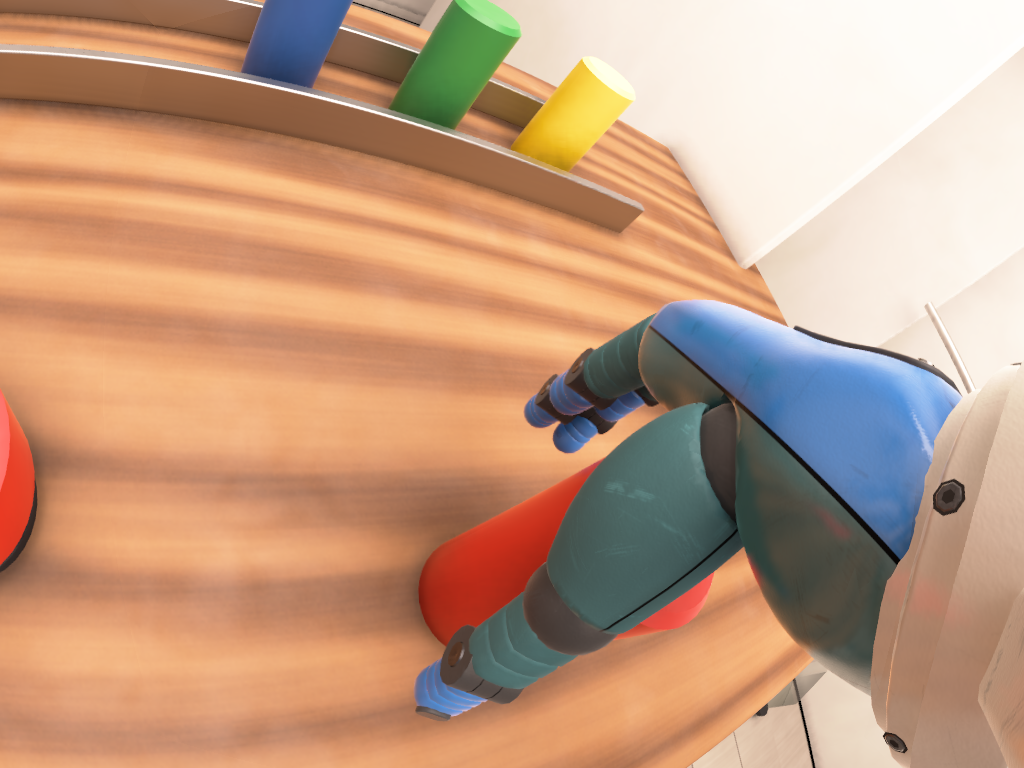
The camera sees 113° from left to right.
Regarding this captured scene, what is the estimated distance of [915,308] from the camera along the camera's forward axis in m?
1.05

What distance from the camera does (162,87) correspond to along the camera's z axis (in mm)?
220

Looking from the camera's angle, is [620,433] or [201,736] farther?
[620,433]

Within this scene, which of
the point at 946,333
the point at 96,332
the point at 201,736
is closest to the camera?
the point at 201,736

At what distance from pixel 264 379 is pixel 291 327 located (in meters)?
0.03

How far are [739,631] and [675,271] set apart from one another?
0.34m

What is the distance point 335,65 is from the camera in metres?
0.35

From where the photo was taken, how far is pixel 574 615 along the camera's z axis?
3.68 inches

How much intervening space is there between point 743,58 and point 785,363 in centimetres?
78.1

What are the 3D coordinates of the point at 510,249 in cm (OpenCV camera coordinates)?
(-0.1, -9.4, 35.5)

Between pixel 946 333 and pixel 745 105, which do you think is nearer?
pixel 745 105

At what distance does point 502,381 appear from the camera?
0.29 m

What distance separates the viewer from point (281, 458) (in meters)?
0.20

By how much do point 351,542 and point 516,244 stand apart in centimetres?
24.2

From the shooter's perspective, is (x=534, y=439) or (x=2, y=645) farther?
(x=534, y=439)

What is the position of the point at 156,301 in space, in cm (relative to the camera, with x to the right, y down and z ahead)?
(-15.9, -3.7, 19.3)

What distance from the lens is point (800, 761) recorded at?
131.7 cm

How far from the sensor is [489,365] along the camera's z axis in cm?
29.0

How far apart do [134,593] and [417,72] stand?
35.7 cm

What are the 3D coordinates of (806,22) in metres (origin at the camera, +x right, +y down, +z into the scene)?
(0.412, -0.505, 0.522)

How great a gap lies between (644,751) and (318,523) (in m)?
0.20

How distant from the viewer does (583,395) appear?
0.17 meters

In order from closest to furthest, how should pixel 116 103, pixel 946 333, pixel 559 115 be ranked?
pixel 116 103, pixel 559 115, pixel 946 333
